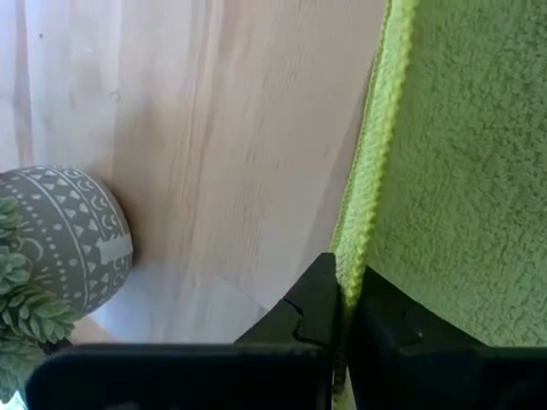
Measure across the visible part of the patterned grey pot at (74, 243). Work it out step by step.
Real span ≈ 8.3 cm
Edge pixels: (41, 167), (101, 303)
Span in pixels = √((101 - 41)² + (303 - 167)²) = 149 px
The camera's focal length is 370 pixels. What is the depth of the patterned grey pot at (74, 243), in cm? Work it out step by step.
Distance from the camera = focal length × real span / span in pixels = 370 × 8.3 / 149 = 20.6 cm
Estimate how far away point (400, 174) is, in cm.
13.0
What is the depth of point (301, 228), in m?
0.163
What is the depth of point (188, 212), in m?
0.197
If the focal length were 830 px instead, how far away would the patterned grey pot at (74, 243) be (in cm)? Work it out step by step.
Distance from the camera = focal length × real span / span in pixels = 830 × 8.3 / 149 = 46.2 cm
